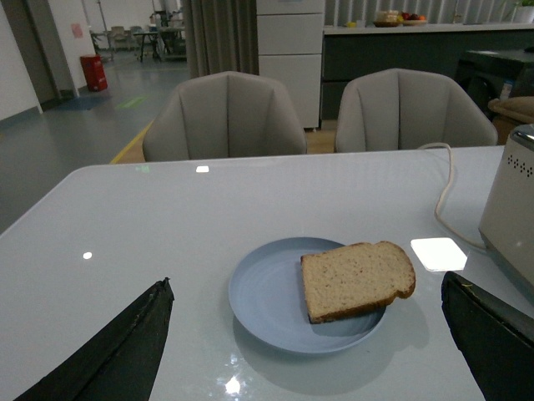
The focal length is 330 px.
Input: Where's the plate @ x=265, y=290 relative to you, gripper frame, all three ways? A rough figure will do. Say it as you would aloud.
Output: Left: ten millimetres, down: two hundred fifty millimetres and forward: two hundred forty-nine millimetres.
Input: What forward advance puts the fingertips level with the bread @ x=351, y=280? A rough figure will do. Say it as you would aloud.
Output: Two hundred twenty-nine millimetres.
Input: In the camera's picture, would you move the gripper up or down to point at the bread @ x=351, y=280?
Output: Down.
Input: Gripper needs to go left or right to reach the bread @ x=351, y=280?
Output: Right.
